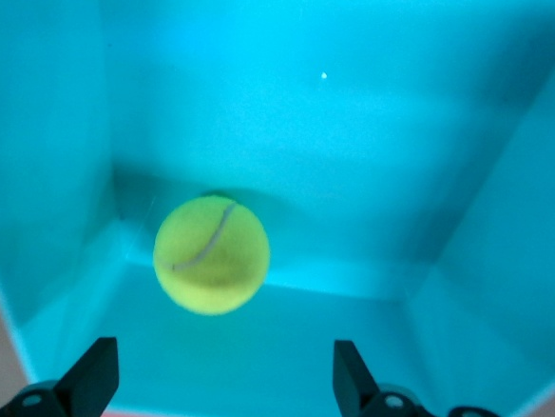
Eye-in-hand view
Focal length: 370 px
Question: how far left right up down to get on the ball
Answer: Left 1.1 cm / up 3.9 cm.

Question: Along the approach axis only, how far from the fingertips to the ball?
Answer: 3.2 cm.

